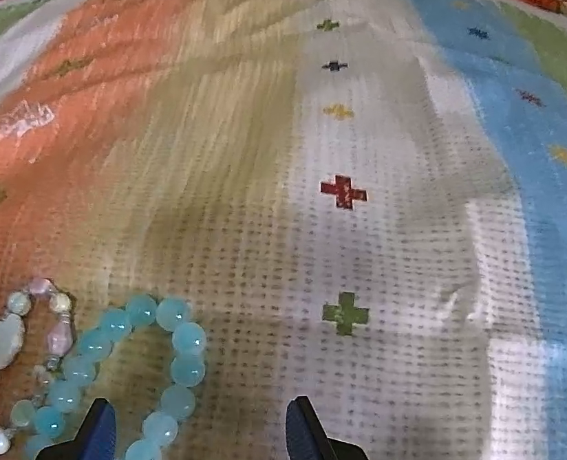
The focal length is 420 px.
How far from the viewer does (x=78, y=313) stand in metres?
0.146

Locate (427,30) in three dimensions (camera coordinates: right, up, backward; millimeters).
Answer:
(121, 164, -304)

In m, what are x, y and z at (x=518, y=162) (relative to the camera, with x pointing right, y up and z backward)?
(0.127, 0.041, -0.202)

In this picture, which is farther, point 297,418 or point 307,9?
point 307,9

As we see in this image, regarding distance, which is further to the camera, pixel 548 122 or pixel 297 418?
pixel 548 122

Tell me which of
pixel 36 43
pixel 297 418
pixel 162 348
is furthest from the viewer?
pixel 36 43

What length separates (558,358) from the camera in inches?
5.38

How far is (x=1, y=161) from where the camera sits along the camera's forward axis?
207 mm

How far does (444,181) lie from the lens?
0.617 ft

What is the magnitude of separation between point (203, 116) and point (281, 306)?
0.122 m

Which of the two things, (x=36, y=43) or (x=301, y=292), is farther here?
(x=36, y=43)

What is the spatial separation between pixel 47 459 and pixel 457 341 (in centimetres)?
13.4

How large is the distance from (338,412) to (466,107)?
19.1cm

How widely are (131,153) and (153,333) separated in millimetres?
102

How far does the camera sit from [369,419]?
124mm

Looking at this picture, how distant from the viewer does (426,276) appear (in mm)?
156

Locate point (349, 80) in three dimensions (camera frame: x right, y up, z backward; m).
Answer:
(0.041, 0.090, -0.241)

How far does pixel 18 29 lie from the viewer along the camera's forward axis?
328 mm

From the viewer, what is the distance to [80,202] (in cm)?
18.2

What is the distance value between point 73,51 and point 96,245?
21.0 cm

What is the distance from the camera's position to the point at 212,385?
130 millimetres

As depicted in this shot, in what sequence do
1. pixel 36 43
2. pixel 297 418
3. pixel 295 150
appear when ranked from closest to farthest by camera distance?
1. pixel 297 418
2. pixel 295 150
3. pixel 36 43

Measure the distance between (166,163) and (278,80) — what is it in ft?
0.299
